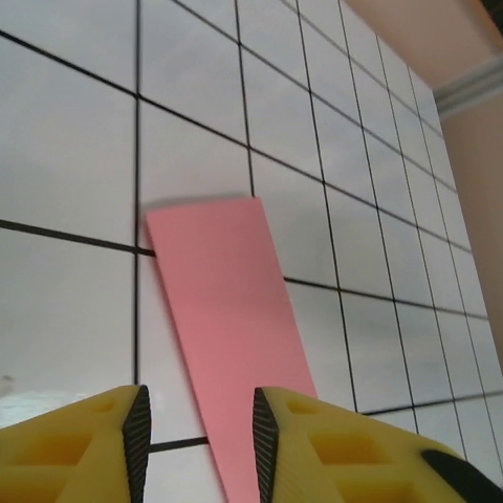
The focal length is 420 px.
[request] Lateral shift needed to align the end effector with the pink paper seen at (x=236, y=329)?
[reply] 23 mm to the right.
[request] Please estimate how far the pink paper lies ahead of the gripper tips along its pointing axis.
[reply] 142 mm.
